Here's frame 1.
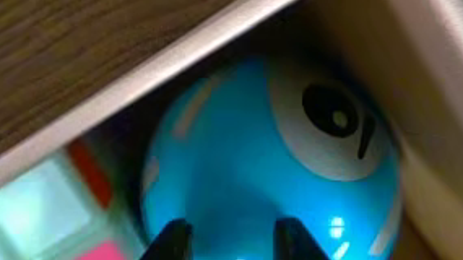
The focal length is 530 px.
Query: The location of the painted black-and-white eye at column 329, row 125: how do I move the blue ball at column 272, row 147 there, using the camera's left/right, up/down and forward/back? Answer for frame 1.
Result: right by 0.5 inches, up by 0.1 inches and forward by 0.2 inches
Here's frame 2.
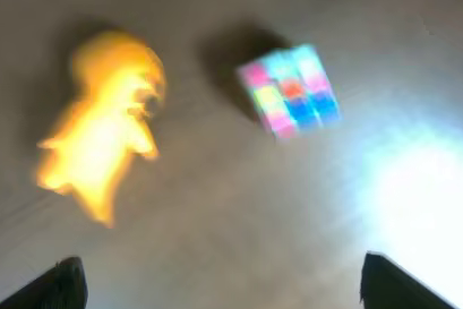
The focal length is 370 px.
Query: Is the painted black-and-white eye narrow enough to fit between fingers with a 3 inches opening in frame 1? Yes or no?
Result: yes
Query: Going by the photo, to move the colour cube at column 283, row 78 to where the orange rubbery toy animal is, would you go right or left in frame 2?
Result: left
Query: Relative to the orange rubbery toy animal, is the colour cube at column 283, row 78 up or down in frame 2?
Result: up
